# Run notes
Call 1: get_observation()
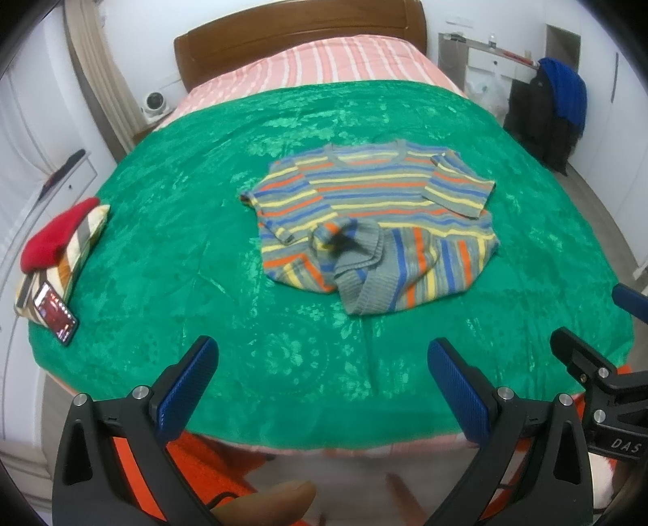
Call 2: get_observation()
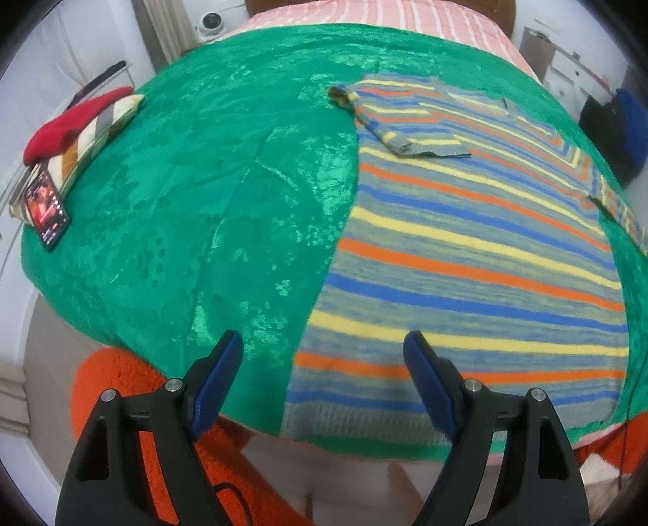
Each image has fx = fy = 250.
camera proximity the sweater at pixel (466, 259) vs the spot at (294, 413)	spot at (294, 413)
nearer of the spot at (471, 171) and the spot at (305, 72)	spot at (471, 171)
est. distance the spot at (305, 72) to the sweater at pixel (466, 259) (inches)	16
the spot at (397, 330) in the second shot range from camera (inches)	6
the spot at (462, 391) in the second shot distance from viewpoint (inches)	3
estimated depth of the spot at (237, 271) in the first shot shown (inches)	14
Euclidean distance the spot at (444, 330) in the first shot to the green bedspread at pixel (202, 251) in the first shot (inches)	15
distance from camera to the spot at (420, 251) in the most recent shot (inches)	7
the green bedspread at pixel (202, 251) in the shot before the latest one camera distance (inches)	15
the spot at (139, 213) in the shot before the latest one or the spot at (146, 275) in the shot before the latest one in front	spot at (146, 275) in the shot before the latest one
